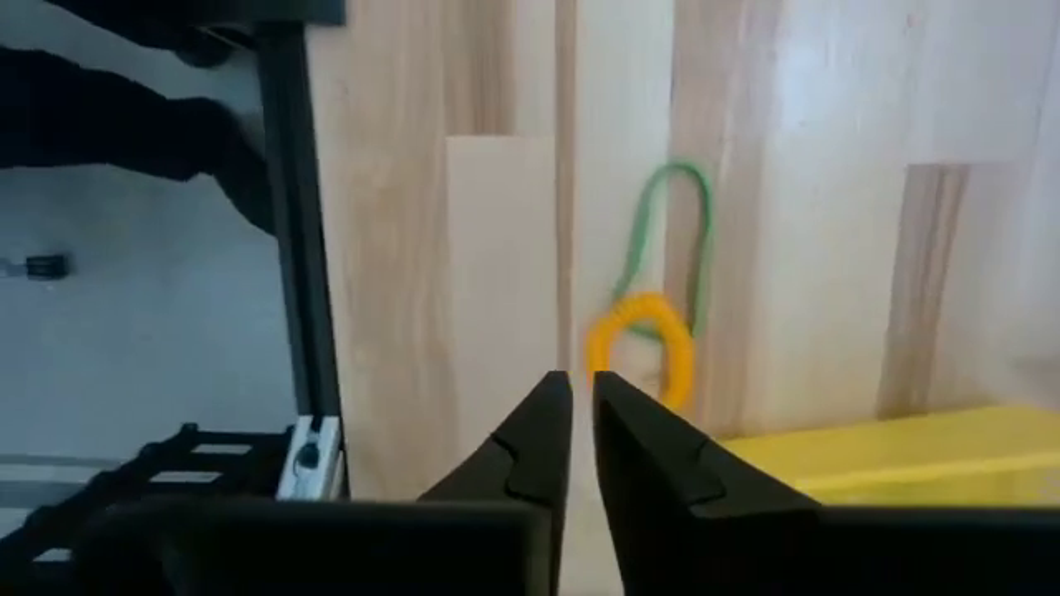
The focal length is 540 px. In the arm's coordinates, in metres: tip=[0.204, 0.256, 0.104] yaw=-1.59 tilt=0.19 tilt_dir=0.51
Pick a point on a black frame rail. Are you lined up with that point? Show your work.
Black frame rail: pixel (298, 249)
Spot straight below the gripper: (582, 290)
Offset right in the picture ≈ -0.121 m
Offset up in the picture ≈ 0.017 m
Picture right, in the arm's axes = (cos(yaw), sin(yaw)) = (cos(-1.59), sin(-1.59)) = (-0.019, -1.000)
Picture up, in the arm's axes = (-sin(yaw), cos(yaw)) = (1.000, -0.019)
Move = offset right × picture right + offset up × picture up = -0.121 × (-0.019, -1.000) + 0.017 × (1.000, -0.019) = (0.019, 0.121) m
New position = tip + move = (0.204, 0.256) + (0.019, 0.121) = (0.223, 0.377) m
Length of the move = √(0.019² + 0.121²) = 0.122 m
Lined up (within 0.02 m)? 0.122 ≥ 0.02, so no
